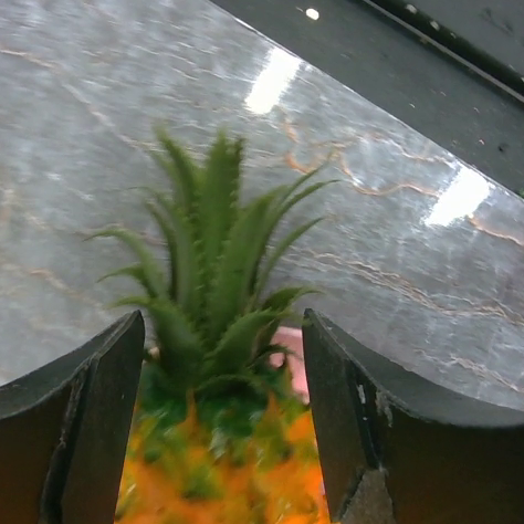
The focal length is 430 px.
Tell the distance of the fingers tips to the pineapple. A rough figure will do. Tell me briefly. It's 0.05 m.
